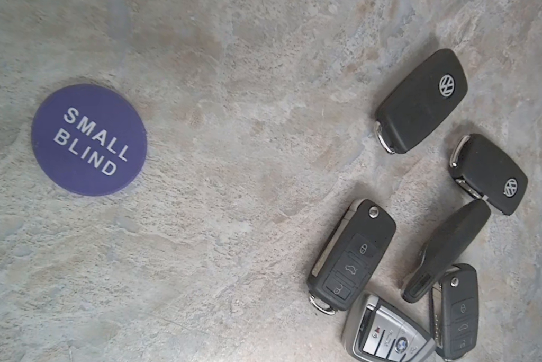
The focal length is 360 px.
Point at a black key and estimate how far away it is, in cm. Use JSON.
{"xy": [418, 104], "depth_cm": 21.0}
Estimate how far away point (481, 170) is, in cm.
23.8
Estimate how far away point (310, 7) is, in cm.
19.2
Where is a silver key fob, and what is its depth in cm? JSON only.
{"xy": [387, 341], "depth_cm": 23.1}
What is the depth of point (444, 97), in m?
0.215
